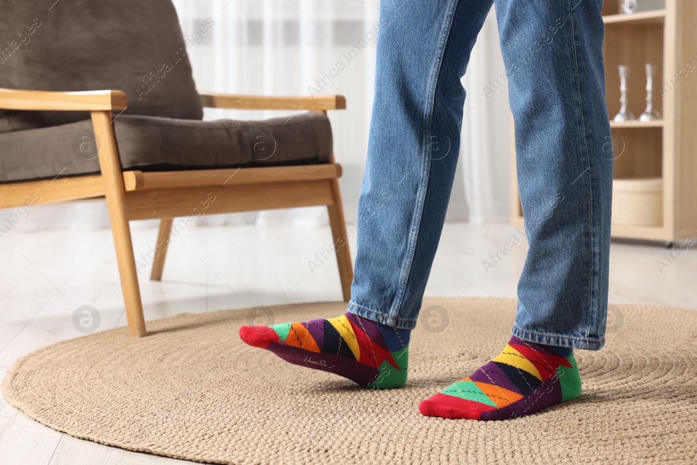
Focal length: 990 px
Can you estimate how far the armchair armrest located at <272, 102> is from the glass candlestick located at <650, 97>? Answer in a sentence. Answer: The segment joining the glass candlestick located at <650, 97> and the armchair armrest located at <272, 102> has a length of 1.43 meters.
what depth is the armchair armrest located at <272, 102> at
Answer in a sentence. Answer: Looking through the camera, the armchair armrest located at <272, 102> is about 2.48 meters away.
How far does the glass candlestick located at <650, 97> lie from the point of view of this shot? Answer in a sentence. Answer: Looking through the camera, the glass candlestick located at <650, 97> is about 3.28 meters away.
